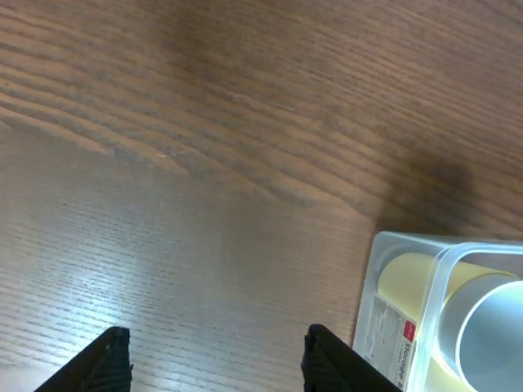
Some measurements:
Along the approach direction, how far is the container at (445,260) past the fingertips?
119 millimetres
Along the approach direction, how far is the cup at (502,333) past the fingertips?
112 millimetres
The container at (445,260) sideways from the fingers: how far?
143 millimetres to the right
Does reaching the cup at (502,333) mean moving the hand left or right?
right
